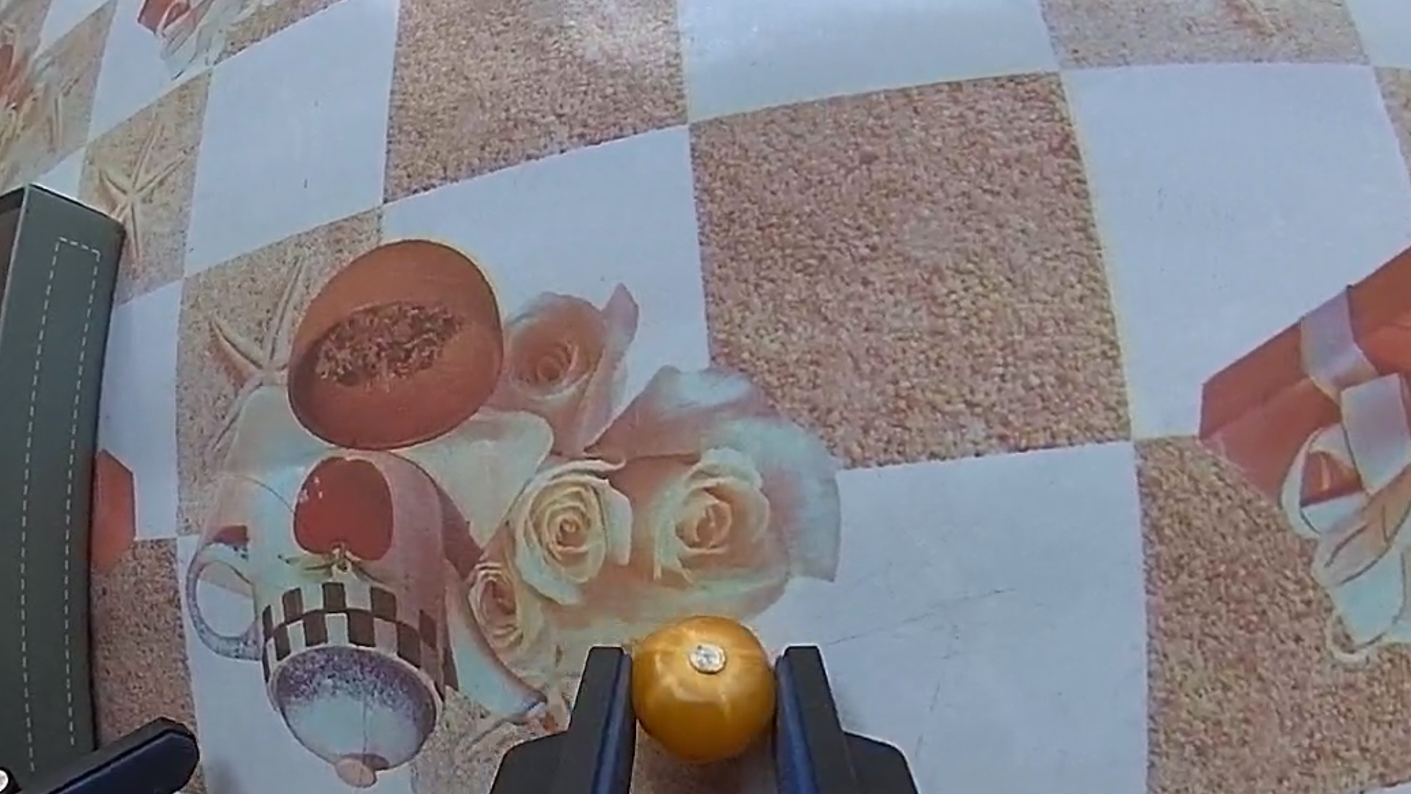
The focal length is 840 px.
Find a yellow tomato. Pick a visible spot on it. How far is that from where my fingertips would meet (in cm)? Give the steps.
Where the fingertips would meet: at (705, 697), depth ≈ 12.9 cm
Yellow tomato: at (700, 676), depth ≈ 11.6 cm
Ahead = object depth - fingertip depth = 11.6 - 12.9 = -1.3 cm
Right of the fingertips ≈ -0.1 cm
Down from the fingertips ≈ -0.7 cm
Distance = √(ahead² + right² + down²) = √((-1.3)² + (-0.1)² + (-0.7)²) = 1.5 cm
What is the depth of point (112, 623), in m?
0.178
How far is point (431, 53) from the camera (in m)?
0.159
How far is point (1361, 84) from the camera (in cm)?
10.5
